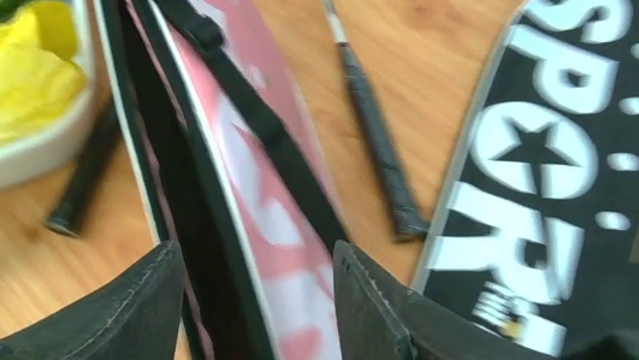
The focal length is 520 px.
<question>distance camera the bag at (608, 193)
Answer in centimeters. Leave out the unit.</question>
<answer>43.4</answer>
<question>Quick one: lateral offset from the jaws to the racket handle at (406, 217) in centimeters? Leave out the unit. Count right as positive.</question>
<answer>12.2</answer>
<question>left or right of the gripper, the bag at (608, 193)?</question>
<answer>right</answer>
<question>how far ahead along the gripper direction is the racket handle at (406, 217)
Answer in centimeters. Leave out the unit.</question>
<answer>16.9</answer>
